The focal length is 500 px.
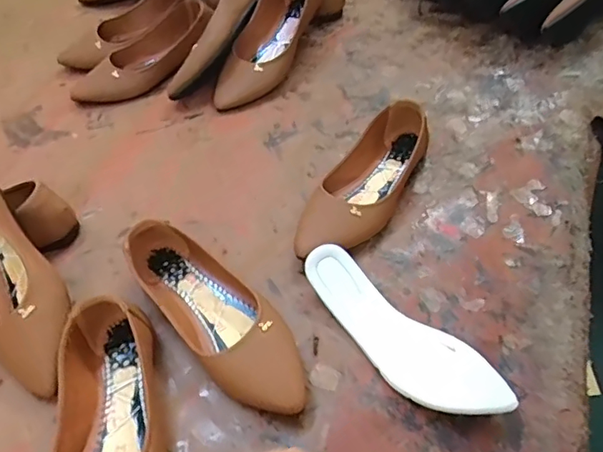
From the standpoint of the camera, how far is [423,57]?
765 millimetres

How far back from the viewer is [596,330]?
116.9cm

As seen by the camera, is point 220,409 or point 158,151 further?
point 158,151

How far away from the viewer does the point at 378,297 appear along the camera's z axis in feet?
1.696

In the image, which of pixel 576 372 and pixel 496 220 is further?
pixel 496 220

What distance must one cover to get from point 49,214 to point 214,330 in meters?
0.231

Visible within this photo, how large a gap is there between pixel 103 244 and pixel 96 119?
25.8cm

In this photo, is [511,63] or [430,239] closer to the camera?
[430,239]

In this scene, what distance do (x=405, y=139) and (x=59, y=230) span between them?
0.431m

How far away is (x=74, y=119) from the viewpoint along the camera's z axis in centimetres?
77.8

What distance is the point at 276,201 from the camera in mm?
624

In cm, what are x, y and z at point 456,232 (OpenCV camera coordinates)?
(17.8, 0.8, 57.3)

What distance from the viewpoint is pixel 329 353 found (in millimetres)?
491

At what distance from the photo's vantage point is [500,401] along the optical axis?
0.411 metres

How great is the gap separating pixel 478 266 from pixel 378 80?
1.132 ft

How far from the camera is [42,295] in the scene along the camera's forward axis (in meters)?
0.495

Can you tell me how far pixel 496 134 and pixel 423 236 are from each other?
0.200 metres

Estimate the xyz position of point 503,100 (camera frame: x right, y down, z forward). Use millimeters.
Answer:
(286, -178, 702)

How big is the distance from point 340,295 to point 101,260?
279mm

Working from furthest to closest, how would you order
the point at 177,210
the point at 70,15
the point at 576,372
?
the point at 70,15 → the point at 177,210 → the point at 576,372

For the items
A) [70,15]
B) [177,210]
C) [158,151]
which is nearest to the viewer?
[177,210]

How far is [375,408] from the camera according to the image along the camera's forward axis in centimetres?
45.3

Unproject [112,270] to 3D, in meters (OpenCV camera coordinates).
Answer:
(-0.211, 0.050, 0.575)
